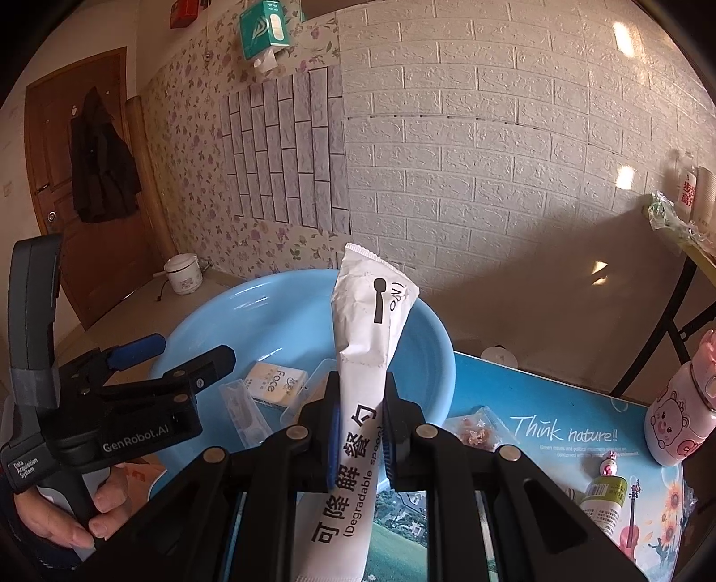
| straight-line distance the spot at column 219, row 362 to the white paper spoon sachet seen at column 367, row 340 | 0.096 m |
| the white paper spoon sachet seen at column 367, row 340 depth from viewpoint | 0.115 m |
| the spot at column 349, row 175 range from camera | 0.799 m |
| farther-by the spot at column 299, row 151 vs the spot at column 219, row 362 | 0.681 m |
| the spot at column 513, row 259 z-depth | 0.683 m |
